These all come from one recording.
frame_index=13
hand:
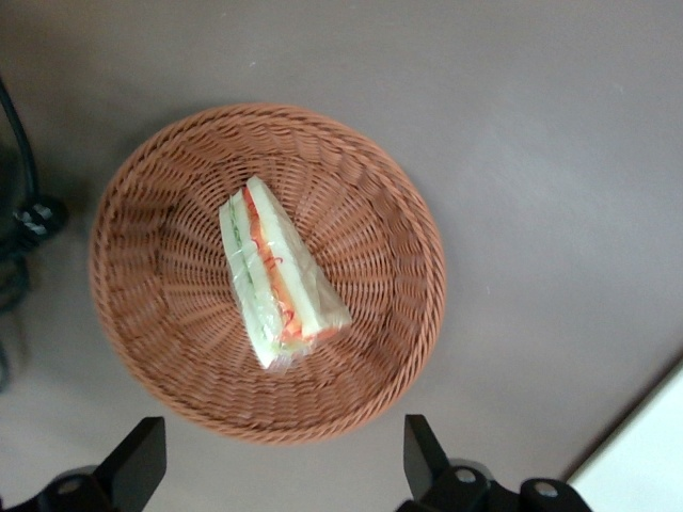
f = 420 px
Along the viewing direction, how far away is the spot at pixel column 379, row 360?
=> Looks like 38.1 centimeters.
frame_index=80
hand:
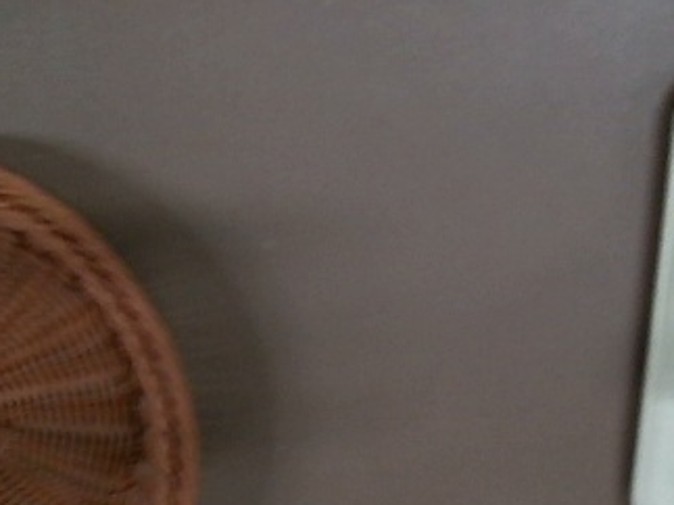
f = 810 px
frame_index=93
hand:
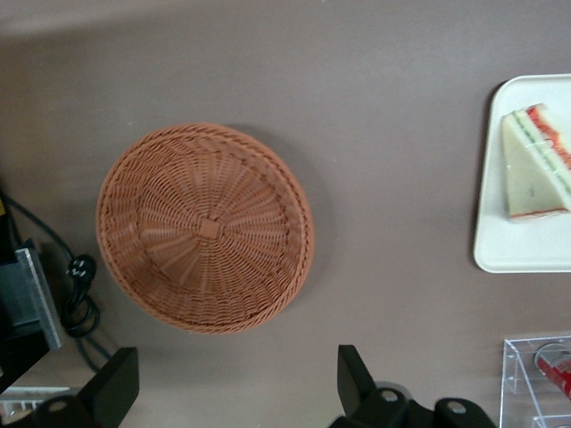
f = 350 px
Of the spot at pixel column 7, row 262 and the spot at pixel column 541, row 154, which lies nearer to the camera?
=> That's the spot at pixel column 541, row 154.
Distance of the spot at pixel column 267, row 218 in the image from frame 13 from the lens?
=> Somewhere near 33.8 centimeters.
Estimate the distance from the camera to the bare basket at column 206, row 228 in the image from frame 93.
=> 49.4 centimeters, roughly.
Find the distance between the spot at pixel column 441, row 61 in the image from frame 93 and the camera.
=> It's 43.3 centimeters away.
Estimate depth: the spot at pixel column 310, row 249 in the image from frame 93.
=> The camera is 45.0 centimeters from the spot at pixel column 310, row 249 in the image from frame 93.
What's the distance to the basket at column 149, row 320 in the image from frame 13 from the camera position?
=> Looks like 37.3 centimeters.
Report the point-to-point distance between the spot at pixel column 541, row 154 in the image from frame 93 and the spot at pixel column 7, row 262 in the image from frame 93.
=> Just about 71.6 centimeters.
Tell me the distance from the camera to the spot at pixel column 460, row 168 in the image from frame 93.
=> I'd estimate 46.6 centimeters.
